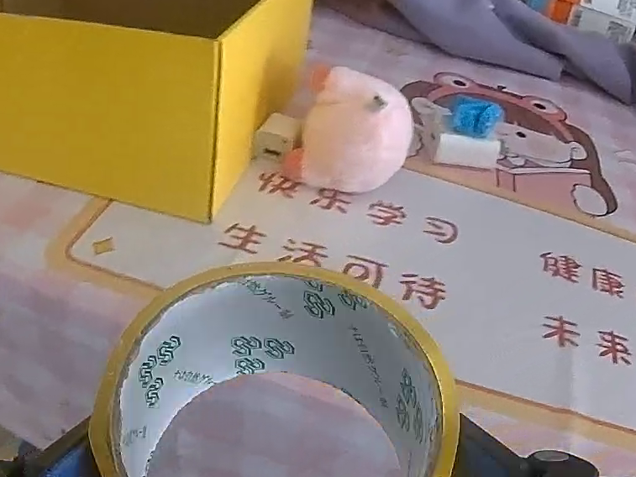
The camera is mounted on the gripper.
Could a parallel gripper set to 17 centimetres close around the pink plush at (357,127)? -> yes
Which is farther from the spot the photo was taken from, the yellow tape roll at (263,317) or the lilac cloth at (478,21)? -> the lilac cloth
Give me the depth of the pink plush at (357,127). Roughly is fine. Write numbers in words. -> thirty-seven centimetres
